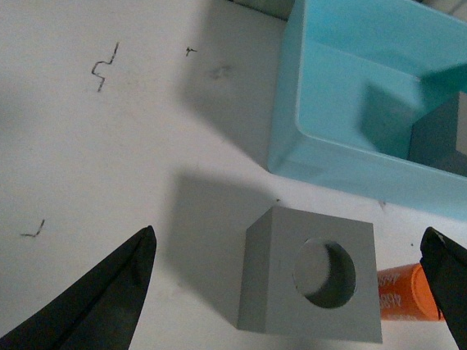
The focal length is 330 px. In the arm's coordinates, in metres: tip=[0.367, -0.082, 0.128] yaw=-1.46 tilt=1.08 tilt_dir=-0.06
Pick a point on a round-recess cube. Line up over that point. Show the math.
Round-recess cube: pixel (311, 282)
Where the gripper would land: (181, 308)
Error right in the image ≈ 0.084 m
Error up in the image ≈ 0.014 m
Image right, in the arm's axes = (cos(yaw), sin(yaw)) = (cos(-1.46), sin(-1.46)) = (0.111, -0.994)
Image up, in the arm's axes = (-sin(yaw), cos(yaw)) = (0.994, 0.111)
Move = error right * image right + error up * image up = 0.084 * (0.111, -0.994) + 0.014 * (0.994, 0.111) = (0.023, -0.082) m
Goal = tip + move = (0.367, -0.082) + (0.023, -0.082) = (0.390, -0.164) m
Length of the move = sqrt(0.023^2 + (-0.082)^2) = 0.085 m
Lined up before the move (within 0.02 m)? 0.085 >= 0.02, so no
